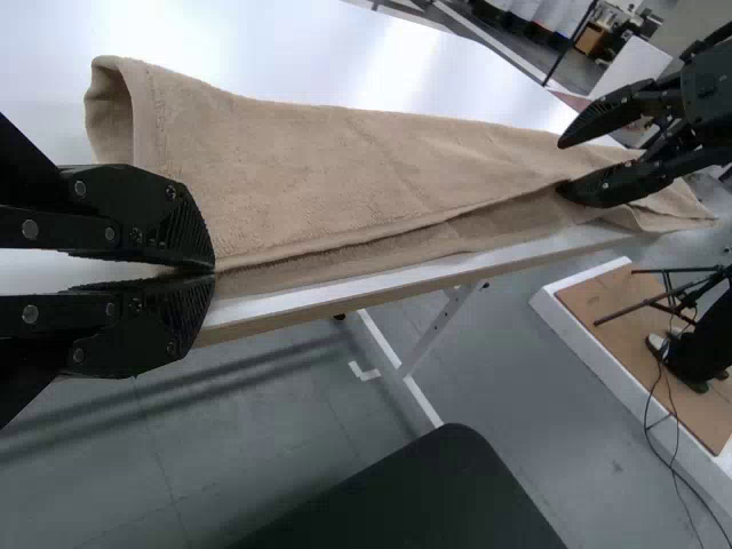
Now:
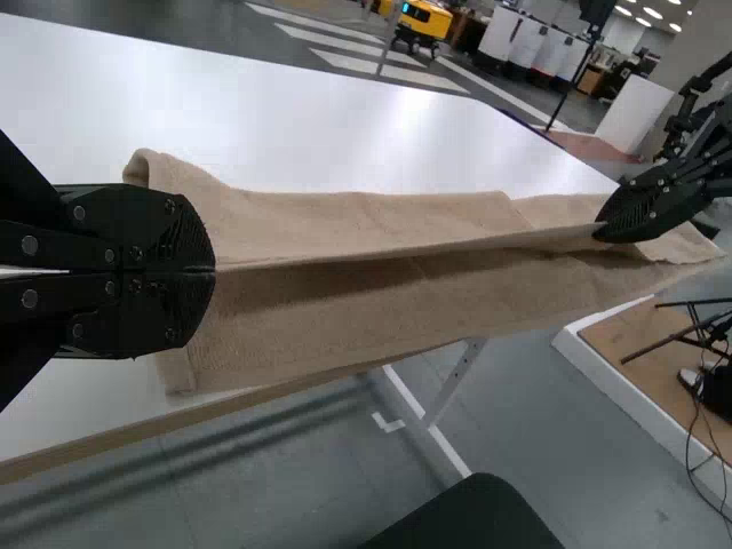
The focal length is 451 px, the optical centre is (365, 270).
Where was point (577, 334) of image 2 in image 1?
[554, 295]
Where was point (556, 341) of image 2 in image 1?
[533, 300]
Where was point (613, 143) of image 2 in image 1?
hidden
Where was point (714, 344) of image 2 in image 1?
[683, 311]
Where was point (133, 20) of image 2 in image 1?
out of view
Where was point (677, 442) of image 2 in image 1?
[638, 401]
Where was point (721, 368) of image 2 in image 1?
[687, 334]
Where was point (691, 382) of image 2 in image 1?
[657, 346]
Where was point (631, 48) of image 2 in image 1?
[634, 8]
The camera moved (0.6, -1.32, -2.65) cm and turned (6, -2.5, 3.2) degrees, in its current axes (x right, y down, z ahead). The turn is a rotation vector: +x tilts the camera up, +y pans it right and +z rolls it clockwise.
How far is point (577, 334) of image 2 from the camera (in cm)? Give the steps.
Match in image 1: (554, 295)
Lens distortion: small
With the camera's turn undone = (554, 295) rotated by (-6, 2.5, -3.2) degrees = (582, 332)
Disparity in x = 582 - 577 = 5 px, too small to triangulate
Depth by eye ~ 171.7 cm
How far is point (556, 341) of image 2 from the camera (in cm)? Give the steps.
Match in image 1: (533, 300)
Lens distortion: small
With the camera's turn undone = (533, 300) rotated by (-6, 2.5, -3.2) degrees = (561, 339)
Disparity in x = 561 - 556 = 5 px, too small to triangulate
Depth by eye ~ 176.7 cm
